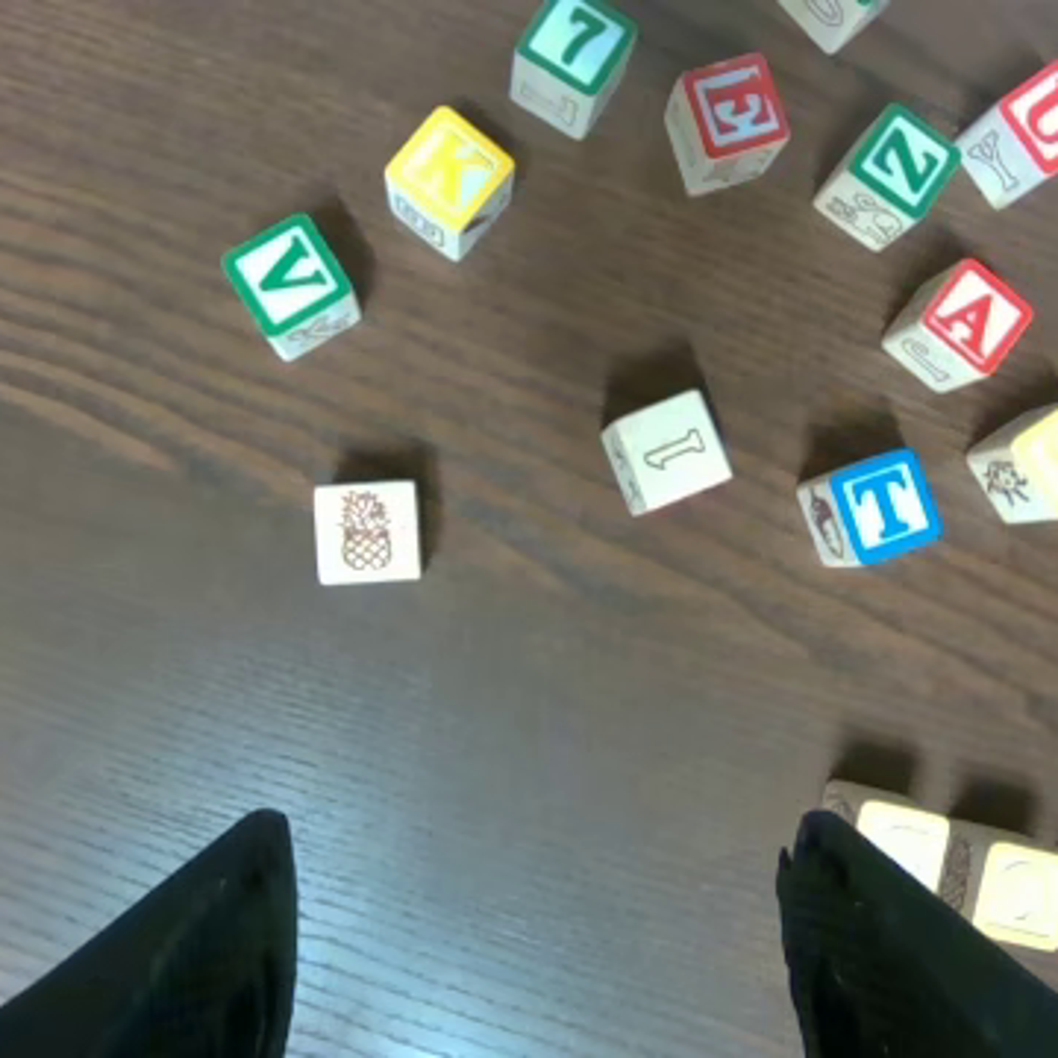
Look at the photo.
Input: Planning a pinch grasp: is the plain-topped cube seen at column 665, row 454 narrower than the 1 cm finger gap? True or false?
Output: false
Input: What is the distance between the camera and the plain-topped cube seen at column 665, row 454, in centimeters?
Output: about 29.7 cm
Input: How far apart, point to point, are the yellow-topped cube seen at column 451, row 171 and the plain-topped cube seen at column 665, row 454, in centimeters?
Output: about 11.0 cm
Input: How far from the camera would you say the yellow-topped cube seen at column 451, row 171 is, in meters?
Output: about 0.296 m
